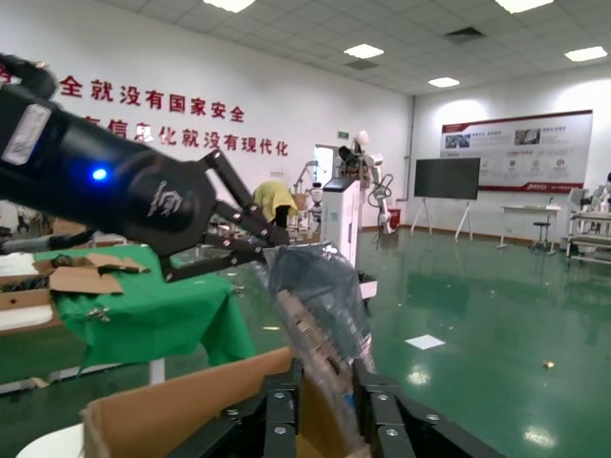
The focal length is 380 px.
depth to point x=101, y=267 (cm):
165
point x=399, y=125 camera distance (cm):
890
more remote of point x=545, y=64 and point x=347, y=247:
point x=545, y=64
